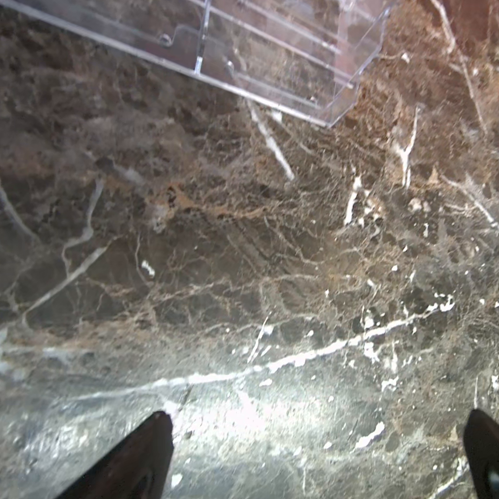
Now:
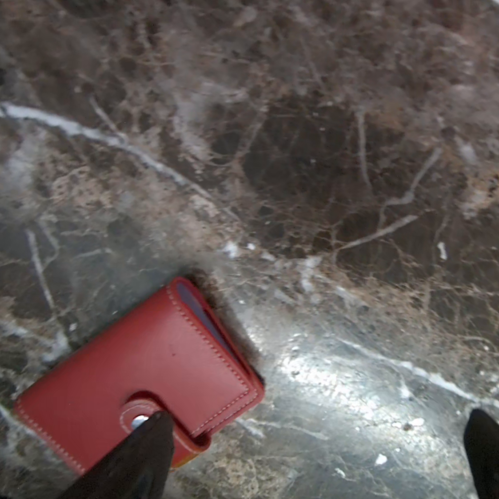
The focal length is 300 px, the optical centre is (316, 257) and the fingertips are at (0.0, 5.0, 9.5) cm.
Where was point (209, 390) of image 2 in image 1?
out of view
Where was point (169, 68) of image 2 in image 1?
out of view
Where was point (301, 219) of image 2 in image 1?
out of view
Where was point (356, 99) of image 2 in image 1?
out of view
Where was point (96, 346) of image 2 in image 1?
out of view
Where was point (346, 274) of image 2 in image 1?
[49, 332]
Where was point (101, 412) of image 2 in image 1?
out of view
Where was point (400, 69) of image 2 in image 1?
[18, 115]
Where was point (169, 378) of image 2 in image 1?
out of view
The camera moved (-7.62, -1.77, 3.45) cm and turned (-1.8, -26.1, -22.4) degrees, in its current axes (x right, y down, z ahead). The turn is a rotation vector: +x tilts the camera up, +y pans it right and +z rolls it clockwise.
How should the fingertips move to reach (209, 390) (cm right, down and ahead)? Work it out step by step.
Same point in image 1: out of view, so can't triangulate
Depth ≈ 15.7 cm
Right of the camera ≈ -5.6 cm
Down from the camera ≈ 6.6 cm
Offset = (right, down, depth) - fingertips = (-5.6, 6.6, 15.7) - (0.0, 5.0, 9.5) = (-5.6, 1.6, 6.2) cm
Between the fingers? no
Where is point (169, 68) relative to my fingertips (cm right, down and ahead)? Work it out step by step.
Same point in image 1: out of view, so can't triangulate
Depth ≈ 15.0 cm
Right of the camera ≈ -7.4 cm
Down from the camera ≈ -8.9 cm
Offset = (right, down, depth) - fingertips = (-7.4, -8.9, 15.0) - (0.0, 5.0, 9.5) = (-7.4, -13.9, 5.5) cm
Between the fingers? no
